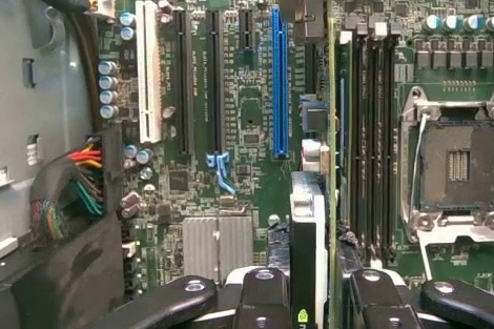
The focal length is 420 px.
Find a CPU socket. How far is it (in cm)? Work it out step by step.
Position in the image: (457, 165)
Endpoints: (457, 101), (457, 238)
Size in pixels = 238 − 101 = 137 px
Real size ≈ 8.8 cm
Distance from the camera = focal length × real size / size in pixels = 420 × 8.8 / 137 = 27.0 cm
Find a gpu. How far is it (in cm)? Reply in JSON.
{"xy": [311, 226], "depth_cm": 12.6}
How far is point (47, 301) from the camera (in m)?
0.172
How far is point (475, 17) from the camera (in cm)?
25.7
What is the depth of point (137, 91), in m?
0.264
